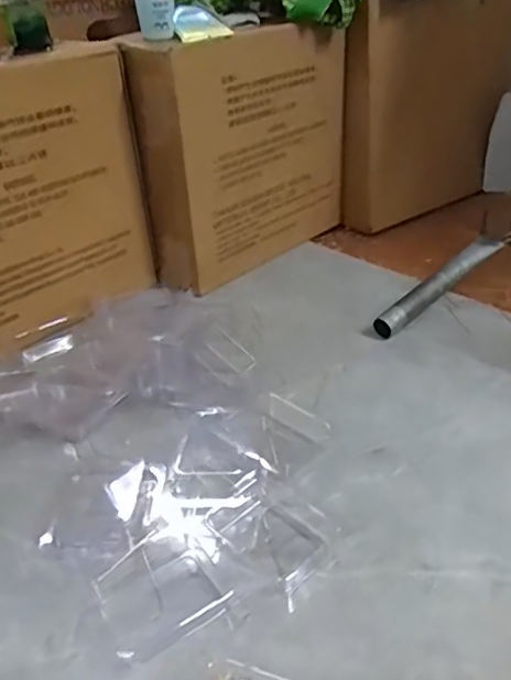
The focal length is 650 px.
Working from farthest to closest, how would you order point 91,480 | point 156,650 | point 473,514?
point 91,480
point 473,514
point 156,650

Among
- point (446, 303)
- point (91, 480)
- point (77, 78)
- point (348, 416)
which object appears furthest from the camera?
point (446, 303)

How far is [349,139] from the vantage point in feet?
2.872

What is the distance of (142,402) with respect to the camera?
0.585m

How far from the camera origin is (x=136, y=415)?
580 mm

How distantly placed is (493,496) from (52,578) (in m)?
0.317

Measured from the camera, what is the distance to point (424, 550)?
442 mm

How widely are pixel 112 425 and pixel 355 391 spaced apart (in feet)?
0.721

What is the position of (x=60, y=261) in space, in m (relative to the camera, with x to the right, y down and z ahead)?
(-0.208, -0.084, 0.696)

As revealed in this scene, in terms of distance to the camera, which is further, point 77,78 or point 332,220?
point 332,220

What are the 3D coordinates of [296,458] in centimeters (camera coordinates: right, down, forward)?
(3.3, 9.5, 52.3)

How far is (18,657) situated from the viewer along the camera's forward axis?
0.395 m

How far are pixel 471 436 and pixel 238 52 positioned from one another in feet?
1.510

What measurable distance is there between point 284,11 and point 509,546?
0.603 metres

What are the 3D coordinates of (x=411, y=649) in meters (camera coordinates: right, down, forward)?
(0.092, 0.182, 0.383)

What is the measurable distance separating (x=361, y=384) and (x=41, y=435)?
0.949ft

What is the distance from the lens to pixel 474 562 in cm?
43.1

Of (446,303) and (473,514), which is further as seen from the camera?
(446,303)

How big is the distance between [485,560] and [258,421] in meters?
0.214

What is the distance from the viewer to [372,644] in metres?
0.388

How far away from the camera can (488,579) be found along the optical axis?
1.381 feet

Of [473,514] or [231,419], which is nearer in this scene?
[473,514]

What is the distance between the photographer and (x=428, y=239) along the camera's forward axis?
0.884 m
